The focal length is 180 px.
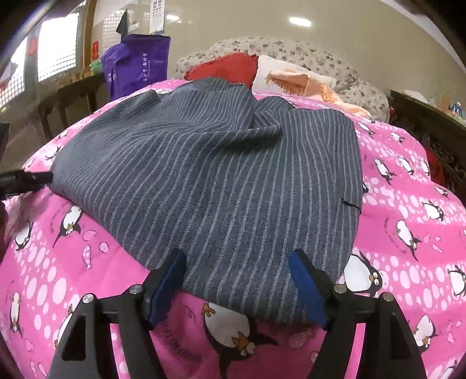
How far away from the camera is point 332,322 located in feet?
0.17

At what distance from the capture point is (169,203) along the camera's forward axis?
0.390 ft

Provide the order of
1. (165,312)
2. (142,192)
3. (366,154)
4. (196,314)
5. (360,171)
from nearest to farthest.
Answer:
(165,312) → (196,314) → (142,192) → (360,171) → (366,154)

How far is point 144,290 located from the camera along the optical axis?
68mm

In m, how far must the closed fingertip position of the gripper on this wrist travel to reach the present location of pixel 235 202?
0.04

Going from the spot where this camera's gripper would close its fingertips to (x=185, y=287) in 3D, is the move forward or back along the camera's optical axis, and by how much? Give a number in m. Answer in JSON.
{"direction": "back", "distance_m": 0.026}

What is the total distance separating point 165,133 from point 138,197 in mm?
65

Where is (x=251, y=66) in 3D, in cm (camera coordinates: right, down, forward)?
(8.4, -71.5, 70.8)

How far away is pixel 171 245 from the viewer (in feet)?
0.37

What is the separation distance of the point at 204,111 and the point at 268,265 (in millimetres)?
252

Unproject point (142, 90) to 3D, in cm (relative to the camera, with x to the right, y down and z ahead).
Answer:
(-26.0, -32.7, 38.3)

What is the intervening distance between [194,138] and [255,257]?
10.5 centimetres

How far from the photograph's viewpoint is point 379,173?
22.3 cm

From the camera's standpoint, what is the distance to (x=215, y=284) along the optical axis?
10.4 centimetres

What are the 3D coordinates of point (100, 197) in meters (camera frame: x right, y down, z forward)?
(-0.111, -0.007, 0.119)

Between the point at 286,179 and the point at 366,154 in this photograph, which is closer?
the point at 286,179

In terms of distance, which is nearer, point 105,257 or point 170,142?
point 105,257

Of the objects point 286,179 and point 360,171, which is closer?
point 286,179

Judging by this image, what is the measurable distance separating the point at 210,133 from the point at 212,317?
141 millimetres

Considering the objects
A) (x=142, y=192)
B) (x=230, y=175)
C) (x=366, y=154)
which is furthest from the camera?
(x=366, y=154)

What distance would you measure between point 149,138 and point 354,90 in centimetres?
104.8

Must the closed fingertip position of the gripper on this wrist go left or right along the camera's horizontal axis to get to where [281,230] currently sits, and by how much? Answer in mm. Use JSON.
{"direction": "right", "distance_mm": 32}

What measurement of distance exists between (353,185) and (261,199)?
10.7 centimetres

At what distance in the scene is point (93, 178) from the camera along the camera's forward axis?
0.427 ft

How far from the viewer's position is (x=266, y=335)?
93mm

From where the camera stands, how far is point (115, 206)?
0.377 ft

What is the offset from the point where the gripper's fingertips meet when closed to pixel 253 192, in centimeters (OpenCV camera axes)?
(1.4, -4.7, 1.0)
